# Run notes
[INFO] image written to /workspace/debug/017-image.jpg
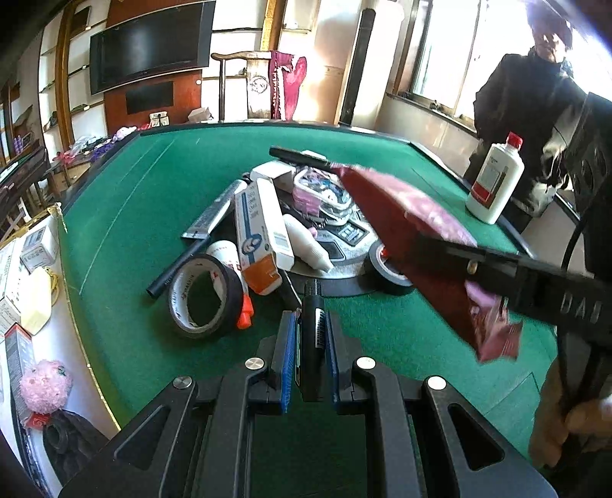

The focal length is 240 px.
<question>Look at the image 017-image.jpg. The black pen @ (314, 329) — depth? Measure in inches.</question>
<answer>Estimated at 4.4 inches.</answer>
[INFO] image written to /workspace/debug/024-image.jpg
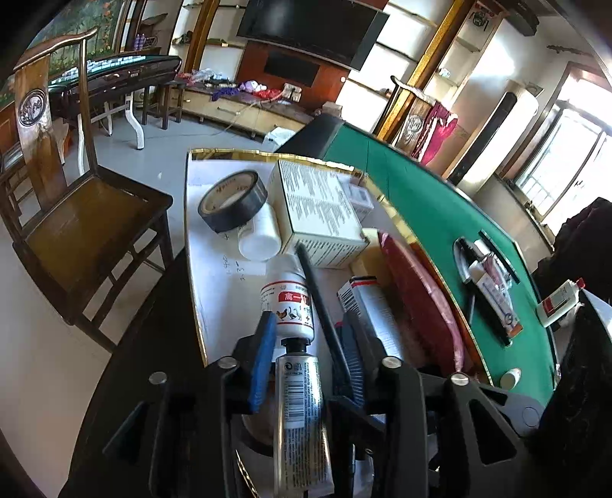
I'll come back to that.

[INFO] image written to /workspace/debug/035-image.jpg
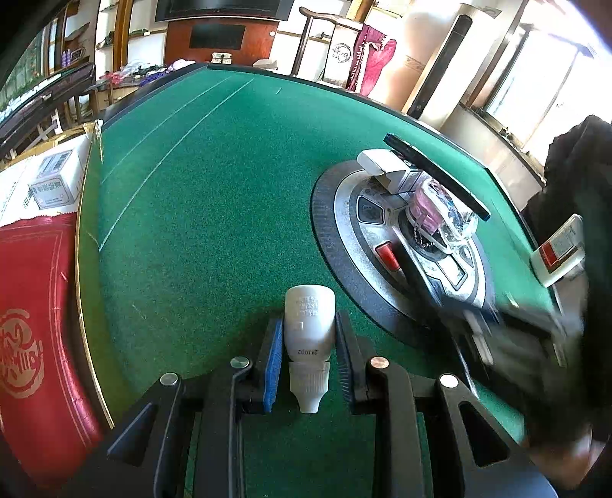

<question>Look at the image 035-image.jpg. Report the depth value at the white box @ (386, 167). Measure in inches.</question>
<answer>Approximately 7.9 inches.</answer>
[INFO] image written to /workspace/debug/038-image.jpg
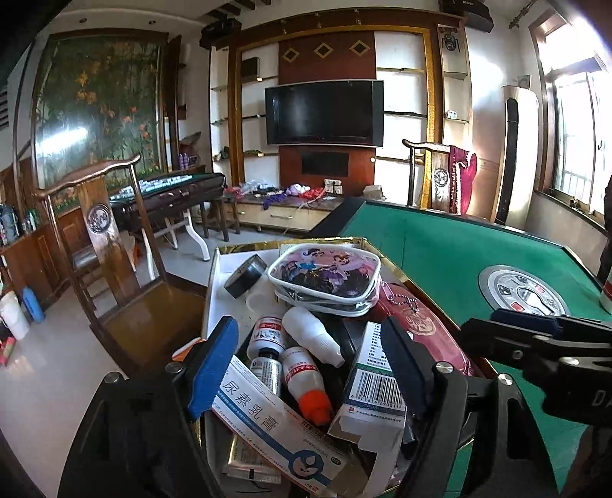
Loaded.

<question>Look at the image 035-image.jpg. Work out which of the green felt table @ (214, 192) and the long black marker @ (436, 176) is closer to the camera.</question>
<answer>Should be the green felt table.</answer>
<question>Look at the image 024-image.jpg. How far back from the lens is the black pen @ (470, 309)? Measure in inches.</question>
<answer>The black pen @ (470, 309) sits about 10.7 inches away.</answer>
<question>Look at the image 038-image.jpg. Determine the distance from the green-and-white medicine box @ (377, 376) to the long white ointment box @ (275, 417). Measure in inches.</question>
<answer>Roughly 2.4 inches.</answer>
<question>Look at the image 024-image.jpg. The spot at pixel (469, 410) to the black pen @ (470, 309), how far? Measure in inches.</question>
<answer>roughly 11.4 inches</answer>
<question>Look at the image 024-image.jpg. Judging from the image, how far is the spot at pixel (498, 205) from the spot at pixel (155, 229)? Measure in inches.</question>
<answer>Close to 91.0 inches.</answer>
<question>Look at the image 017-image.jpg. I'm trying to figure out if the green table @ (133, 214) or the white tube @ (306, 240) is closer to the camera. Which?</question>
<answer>Going with the white tube.</answer>
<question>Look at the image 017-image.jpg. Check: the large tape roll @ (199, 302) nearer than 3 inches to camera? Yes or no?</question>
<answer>No.</answer>
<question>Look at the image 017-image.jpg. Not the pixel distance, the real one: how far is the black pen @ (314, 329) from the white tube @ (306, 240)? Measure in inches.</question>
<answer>I'd say 4.0 inches.</answer>
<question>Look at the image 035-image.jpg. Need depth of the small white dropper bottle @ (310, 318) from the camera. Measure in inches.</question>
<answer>Roughly 4.1 inches.</answer>
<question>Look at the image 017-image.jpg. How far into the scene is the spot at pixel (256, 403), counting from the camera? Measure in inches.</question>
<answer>Estimated at 2.6 inches.</answer>
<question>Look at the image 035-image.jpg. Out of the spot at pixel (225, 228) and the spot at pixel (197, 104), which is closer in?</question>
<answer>The spot at pixel (225, 228) is nearer.</answer>
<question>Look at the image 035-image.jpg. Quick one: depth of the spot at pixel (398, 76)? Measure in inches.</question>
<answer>That's 58.1 inches.</answer>
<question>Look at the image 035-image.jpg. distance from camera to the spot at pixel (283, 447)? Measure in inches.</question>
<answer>About 3.7 inches from the camera.</answer>
